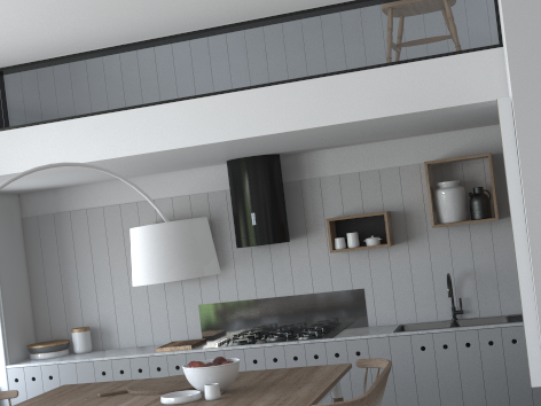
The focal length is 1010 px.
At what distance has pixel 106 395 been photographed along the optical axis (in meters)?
5.70

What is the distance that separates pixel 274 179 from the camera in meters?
7.72

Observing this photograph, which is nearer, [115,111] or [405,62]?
[405,62]

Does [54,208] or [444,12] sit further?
[54,208]

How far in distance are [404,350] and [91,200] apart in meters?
2.91

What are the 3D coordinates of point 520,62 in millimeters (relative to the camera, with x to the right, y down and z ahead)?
(960, -541, 4060)

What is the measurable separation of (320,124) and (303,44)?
51 cm

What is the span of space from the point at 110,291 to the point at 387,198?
94.7 inches

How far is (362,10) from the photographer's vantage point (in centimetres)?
605

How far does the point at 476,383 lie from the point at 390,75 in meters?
2.43

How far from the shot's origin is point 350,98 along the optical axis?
6.00m

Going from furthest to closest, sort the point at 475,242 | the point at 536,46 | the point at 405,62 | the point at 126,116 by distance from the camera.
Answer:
the point at 475,242, the point at 126,116, the point at 405,62, the point at 536,46

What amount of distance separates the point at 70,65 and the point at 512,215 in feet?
10.7

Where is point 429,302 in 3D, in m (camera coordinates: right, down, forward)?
(1.19, 0.75, 7.78)

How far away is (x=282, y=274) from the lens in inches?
316

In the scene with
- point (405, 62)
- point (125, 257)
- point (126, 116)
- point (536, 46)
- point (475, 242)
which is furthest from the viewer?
point (125, 257)

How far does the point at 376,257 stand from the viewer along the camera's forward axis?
787 cm

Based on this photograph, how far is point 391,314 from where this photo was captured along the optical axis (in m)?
7.84

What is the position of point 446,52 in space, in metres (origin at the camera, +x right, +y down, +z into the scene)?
(0.99, -0.86, 5.95)

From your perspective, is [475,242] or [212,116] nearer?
[212,116]

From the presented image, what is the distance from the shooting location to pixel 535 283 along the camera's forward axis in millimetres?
4048

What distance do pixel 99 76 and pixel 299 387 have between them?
2448 millimetres

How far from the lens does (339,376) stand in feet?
18.3
